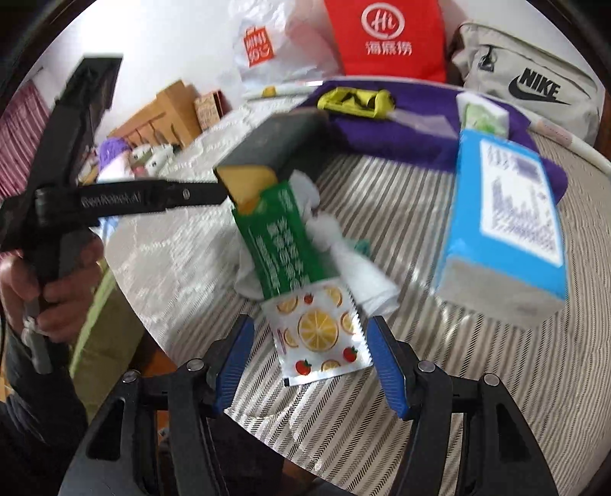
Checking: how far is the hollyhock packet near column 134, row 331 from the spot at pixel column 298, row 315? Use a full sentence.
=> I can't tell, because I don't see any hollyhock packet.
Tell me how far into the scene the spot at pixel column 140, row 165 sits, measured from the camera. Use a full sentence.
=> The spot at pixel column 140, row 165 lies at roughly 955 mm from the camera.
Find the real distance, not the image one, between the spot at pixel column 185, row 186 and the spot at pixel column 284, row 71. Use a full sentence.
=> The estimated distance from the spot at pixel column 284, row 71 to the spot at pixel column 185, row 186 is 458 mm.
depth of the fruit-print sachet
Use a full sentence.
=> From the lens, the fruit-print sachet is about 148 mm away.
